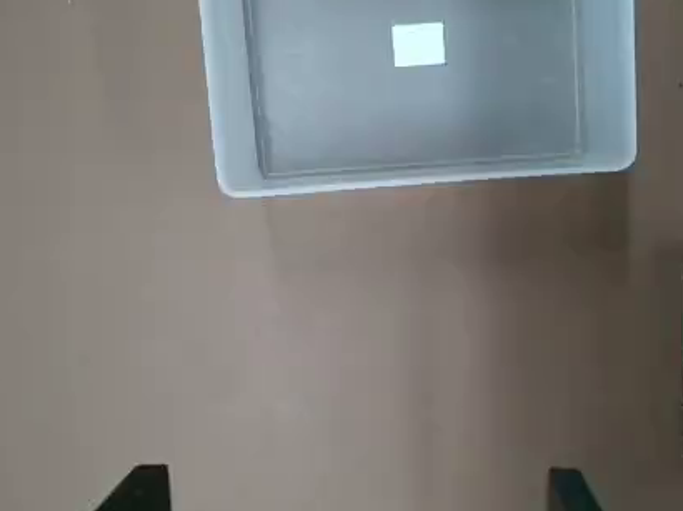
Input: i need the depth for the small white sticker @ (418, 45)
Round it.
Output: 58 cm
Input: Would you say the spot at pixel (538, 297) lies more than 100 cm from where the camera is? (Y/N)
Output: N
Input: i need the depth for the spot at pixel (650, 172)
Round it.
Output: 57 cm
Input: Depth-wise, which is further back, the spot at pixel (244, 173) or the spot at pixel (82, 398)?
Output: the spot at pixel (82, 398)
